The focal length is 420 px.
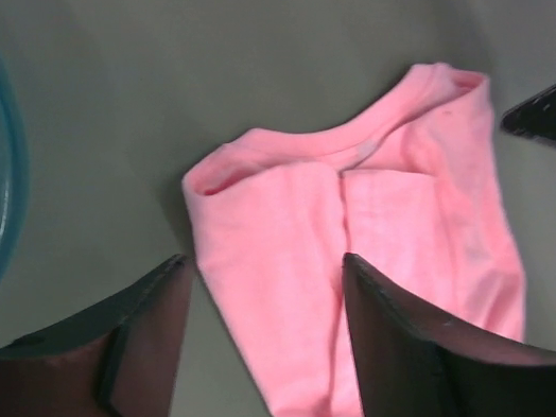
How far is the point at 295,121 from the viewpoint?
25.1cm

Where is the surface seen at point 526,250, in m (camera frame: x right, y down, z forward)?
(0.189, 0.032, 0.319)

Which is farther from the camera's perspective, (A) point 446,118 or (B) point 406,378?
(A) point 446,118

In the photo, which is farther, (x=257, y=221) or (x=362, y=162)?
(x=362, y=162)

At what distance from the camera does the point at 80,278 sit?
0.665 ft

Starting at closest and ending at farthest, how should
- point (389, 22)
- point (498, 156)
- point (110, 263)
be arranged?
point (110, 263), point (389, 22), point (498, 156)

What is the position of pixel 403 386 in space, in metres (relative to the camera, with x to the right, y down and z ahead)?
(0.025, 0.036, 0.083)

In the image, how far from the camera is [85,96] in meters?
0.21

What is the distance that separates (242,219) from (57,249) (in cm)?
9.4

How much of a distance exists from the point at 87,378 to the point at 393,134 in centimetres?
24.2

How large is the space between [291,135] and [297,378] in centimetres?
13.8

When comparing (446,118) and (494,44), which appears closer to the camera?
(446,118)

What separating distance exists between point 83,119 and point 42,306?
0.10m

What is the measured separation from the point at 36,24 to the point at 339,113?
17.3 cm

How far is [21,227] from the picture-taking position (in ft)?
0.64

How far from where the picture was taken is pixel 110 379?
0.07 metres

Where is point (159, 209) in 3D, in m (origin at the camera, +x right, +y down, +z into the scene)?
(-0.063, 0.001, 0.219)

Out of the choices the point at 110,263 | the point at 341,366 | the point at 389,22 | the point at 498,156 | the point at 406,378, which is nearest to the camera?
the point at 406,378

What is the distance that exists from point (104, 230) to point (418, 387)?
17.7 centimetres

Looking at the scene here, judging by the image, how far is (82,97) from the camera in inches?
8.12

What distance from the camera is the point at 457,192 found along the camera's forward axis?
0.934ft

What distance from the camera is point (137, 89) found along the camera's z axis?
217 millimetres

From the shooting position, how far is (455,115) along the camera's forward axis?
0.925ft
